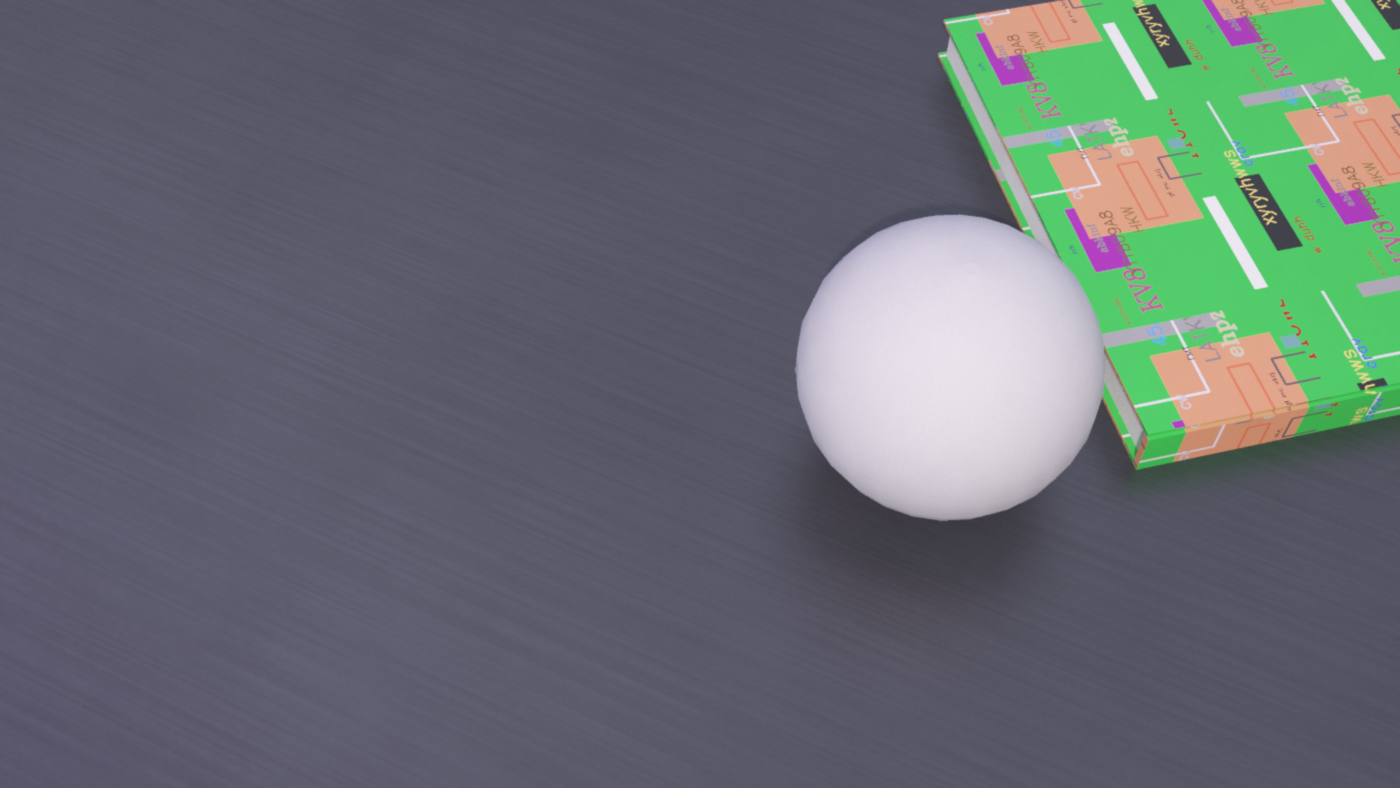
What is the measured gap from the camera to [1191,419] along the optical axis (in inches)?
14.42

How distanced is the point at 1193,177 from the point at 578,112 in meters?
0.165

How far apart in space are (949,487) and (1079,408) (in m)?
0.031

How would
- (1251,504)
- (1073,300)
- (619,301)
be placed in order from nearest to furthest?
(1073,300) → (1251,504) → (619,301)

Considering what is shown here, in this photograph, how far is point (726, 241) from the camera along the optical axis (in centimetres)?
41.4

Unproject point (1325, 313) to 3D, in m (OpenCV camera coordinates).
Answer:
(0.151, -0.019, 0.385)

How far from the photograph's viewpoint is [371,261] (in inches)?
16.11

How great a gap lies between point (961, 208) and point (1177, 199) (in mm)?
55

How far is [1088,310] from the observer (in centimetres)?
33.4

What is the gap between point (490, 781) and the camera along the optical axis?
1.077 feet

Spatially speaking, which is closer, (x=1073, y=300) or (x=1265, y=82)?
(x=1073, y=300)

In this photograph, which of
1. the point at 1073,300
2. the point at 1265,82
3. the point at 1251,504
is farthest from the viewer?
the point at 1265,82

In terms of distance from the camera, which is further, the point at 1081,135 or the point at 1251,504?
the point at 1081,135

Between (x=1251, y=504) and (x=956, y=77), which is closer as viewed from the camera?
(x=1251, y=504)

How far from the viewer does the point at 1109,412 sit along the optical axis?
15.08 inches

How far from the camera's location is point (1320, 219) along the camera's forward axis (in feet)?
1.321

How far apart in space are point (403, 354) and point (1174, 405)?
0.185 m

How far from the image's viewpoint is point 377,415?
1.251 feet

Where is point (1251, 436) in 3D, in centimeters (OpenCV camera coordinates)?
(13.0, 1.0, 37.5)

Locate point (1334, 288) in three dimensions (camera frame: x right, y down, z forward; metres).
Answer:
(0.155, -0.026, 0.389)

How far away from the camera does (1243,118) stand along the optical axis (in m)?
0.423

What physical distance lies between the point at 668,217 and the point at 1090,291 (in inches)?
4.33

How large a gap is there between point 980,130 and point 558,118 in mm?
116
